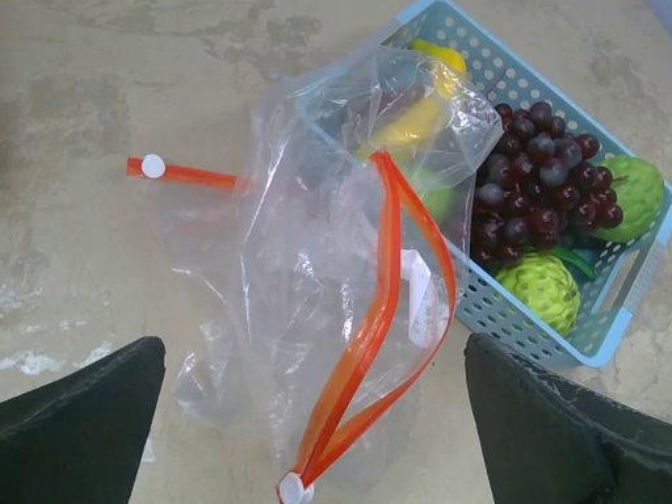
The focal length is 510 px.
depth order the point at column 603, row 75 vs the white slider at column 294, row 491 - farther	point at column 603, row 75
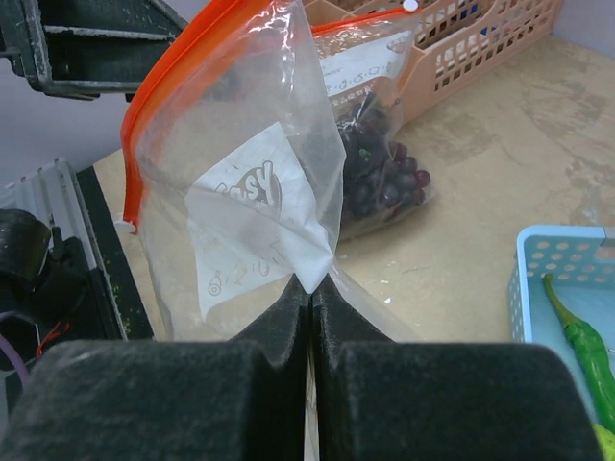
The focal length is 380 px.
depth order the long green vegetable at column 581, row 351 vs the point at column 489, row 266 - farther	point at column 489, row 266
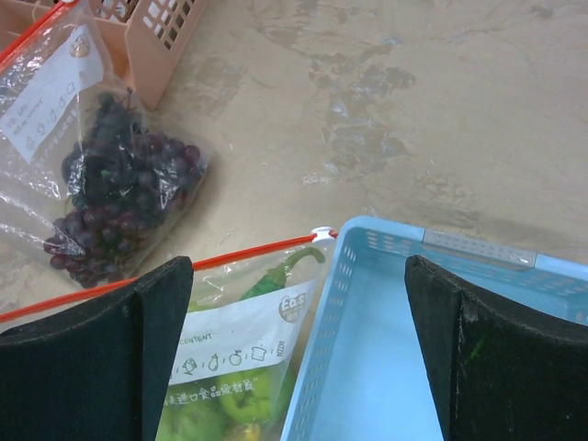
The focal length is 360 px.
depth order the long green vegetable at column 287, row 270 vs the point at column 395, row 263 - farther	point at column 395, row 263
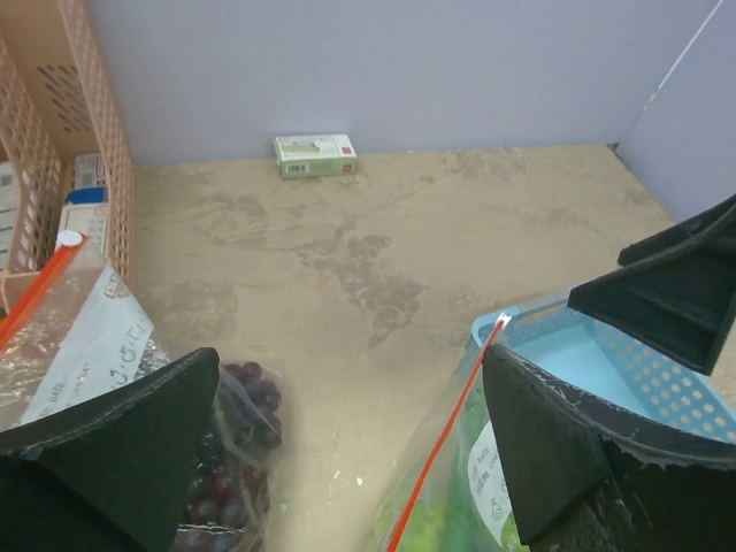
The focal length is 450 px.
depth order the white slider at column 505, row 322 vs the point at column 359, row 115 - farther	point at column 359, row 115
